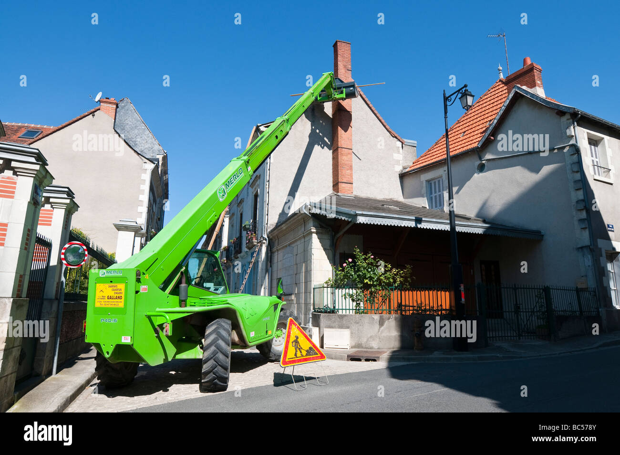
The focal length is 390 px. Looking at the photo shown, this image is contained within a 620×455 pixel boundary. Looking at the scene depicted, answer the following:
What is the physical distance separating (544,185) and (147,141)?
2128cm

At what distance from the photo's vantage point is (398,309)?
34.4ft

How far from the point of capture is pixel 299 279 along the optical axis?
12969 millimetres

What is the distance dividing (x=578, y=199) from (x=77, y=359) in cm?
1475

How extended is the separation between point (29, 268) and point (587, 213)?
47.3ft

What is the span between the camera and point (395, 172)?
18500mm

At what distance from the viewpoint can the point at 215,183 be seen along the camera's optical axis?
23.8ft

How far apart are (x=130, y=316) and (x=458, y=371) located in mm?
5869

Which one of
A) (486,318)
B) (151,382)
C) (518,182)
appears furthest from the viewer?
(518,182)

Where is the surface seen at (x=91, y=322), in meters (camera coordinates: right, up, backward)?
(-3.02, -1.32, -5.36)

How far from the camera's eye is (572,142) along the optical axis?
12680mm

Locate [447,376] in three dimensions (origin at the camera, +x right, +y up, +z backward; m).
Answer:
(2.41, -2.61, -6.82)

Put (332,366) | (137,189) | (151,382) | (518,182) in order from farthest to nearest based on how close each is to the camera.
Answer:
(137,189)
(518,182)
(332,366)
(151,382)

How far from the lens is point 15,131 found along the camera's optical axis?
21734 mm

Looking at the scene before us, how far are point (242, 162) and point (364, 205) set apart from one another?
5.95 meters

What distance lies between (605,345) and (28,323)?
13.0 m

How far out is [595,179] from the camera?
42.9 ft

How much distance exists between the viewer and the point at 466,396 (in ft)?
17.2

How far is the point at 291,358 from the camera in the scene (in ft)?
20.8

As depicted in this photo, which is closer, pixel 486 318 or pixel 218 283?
pixel 218 283

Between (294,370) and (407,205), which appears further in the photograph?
(407,205)

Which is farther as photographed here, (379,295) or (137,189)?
(137,189)

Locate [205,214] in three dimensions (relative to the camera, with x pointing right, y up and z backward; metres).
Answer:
(-1.80, 0.23, -6.68)
